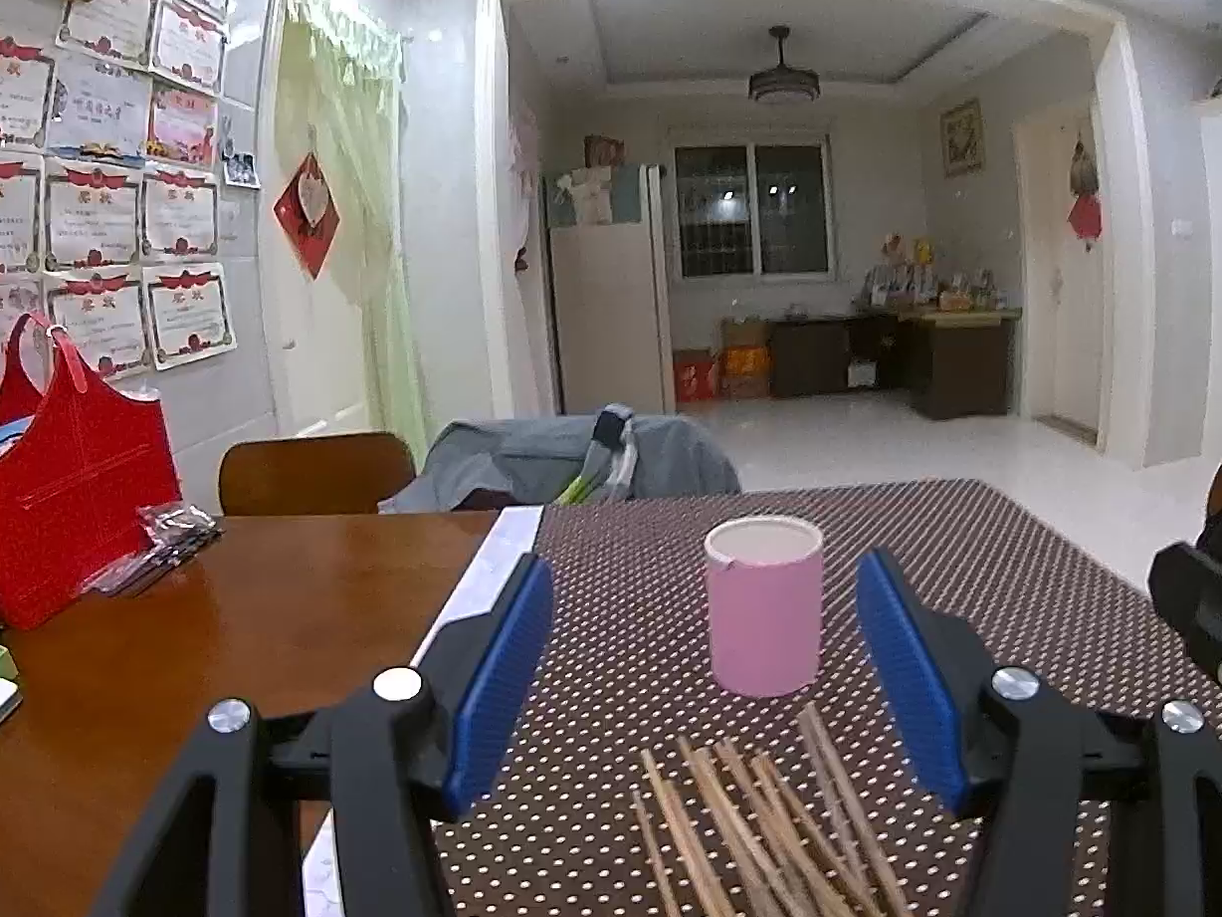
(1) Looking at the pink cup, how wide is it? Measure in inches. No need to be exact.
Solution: 3
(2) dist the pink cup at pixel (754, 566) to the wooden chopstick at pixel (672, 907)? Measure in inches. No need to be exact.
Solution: 8
